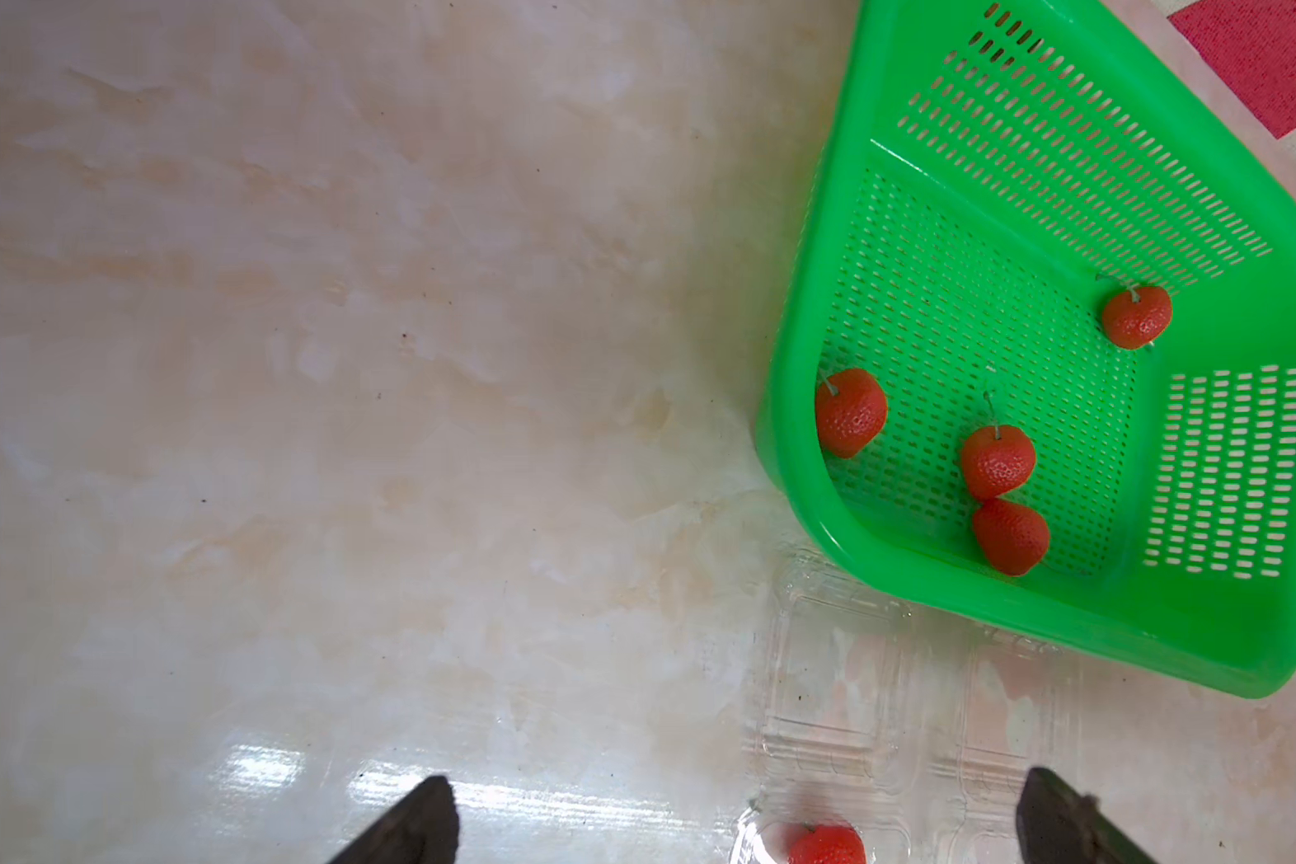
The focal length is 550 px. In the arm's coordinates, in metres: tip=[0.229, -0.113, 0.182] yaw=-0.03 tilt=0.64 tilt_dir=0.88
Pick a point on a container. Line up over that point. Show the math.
Container: at (907, 706)
Where the gripper would land: (574, 614)
Gap right in the image ≈ 0.190 m
Gap up in the image ≈ -0.064 m
Image right, in the arm's axes = (cos(yaw), sin(yaw)) = (cos(-0.03), sin(-0.03)) = (1.000, -0.030)
Image up, in the arm's axes = (-sin(yaw), cos(yaw)) = (0.030, 1.000)
Move = gap right * image right + gap up * image up = 0.190 * (1.000, -0.030) + (-0.064) * (0.030, 1.000) = (0.188, -0.070) m
Target = tip + move = (0.229, -0.113) + (0.188, -0.070) = (0.417, -0.183) m
Distance to move = sqrt(0.188^2 + (-0.070)^2) = 0.201 m
Lined up before moving (within 0.02 m)? 0.201 >= 0.02, so no
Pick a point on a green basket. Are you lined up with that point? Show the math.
Green basket: at (1033, 170)
Where the gripper would land: (574, 614)
Gap right in the image ≈ 0.242 m
Gap up in the image ≈ 0.222 m
Image right, in the arm's axes = (cos(yaw), sin(yaw)) = (cos(-0.03), sin(-0.03)) = (1.000, -0.030)
Image up, in the arm's axes = (-sin(yaw), cos(yaw)) = (0.030, 1.000)
Move = gap right * image right + gap up * image up = 0.242 * (1.000, -0.030) + 0.222 * (0.030, 1.000) = (0.249, 0.215) m
Target = tip + move = (0.229, -0.113) + (0.249, 0.215) = (0.478, 0.102) m
Distance to move = sqrt(0.249^2 + 0.215^2) = 0.329 m
Lined up (within 0.02 m)? 0.329 >= 0.02, so no
